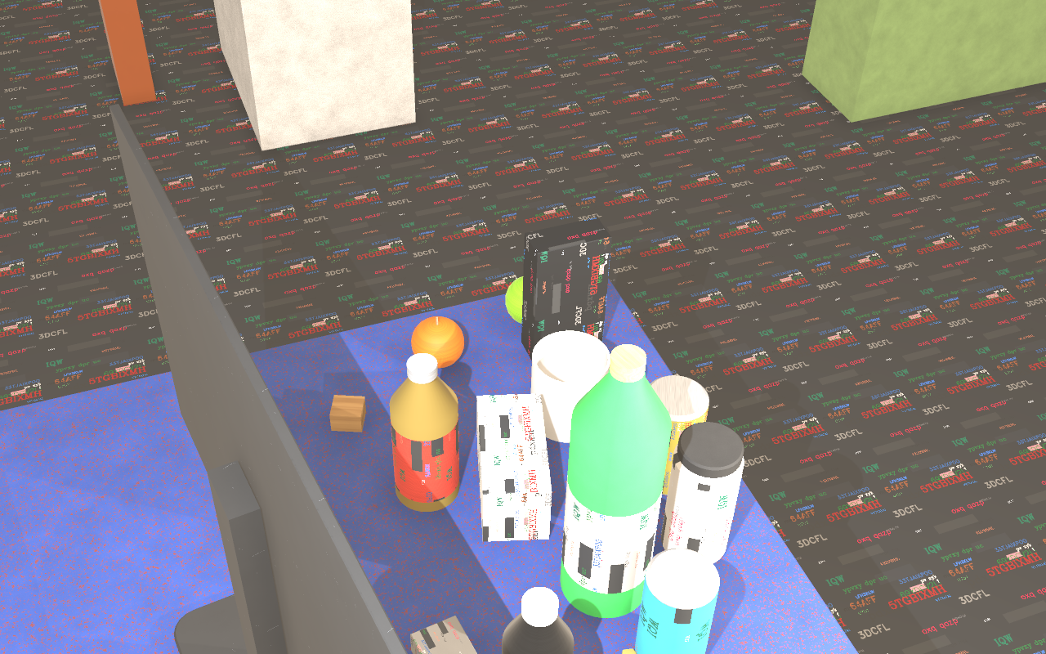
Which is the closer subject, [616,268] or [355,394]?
[355,394]

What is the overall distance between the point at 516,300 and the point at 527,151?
200.6cm

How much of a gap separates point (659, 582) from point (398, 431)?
307mm

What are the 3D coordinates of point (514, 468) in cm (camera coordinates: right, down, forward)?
(-0.9, 14.2, 125.8)

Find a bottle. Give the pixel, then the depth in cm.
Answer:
(425, 437), 123.4 cm

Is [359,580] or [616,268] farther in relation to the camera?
[616,268]

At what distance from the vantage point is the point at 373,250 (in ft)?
10.212

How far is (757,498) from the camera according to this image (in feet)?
8.352

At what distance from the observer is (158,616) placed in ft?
3.961

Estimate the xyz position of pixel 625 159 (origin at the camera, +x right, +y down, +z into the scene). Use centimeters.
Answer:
(28.3, -46.3, 343.4)

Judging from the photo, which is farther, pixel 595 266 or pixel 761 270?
pixel 761 270

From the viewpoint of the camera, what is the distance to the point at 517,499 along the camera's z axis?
1.241 meters

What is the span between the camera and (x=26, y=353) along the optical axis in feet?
9.224

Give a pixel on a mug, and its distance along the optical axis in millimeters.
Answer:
(566,366), 1423 millimeters

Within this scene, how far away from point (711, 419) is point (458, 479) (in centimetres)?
146.7

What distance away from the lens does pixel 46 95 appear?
11.835 ft

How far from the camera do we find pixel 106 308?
115.34 inches

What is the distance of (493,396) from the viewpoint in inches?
52.42

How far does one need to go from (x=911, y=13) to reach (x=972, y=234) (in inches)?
25.66
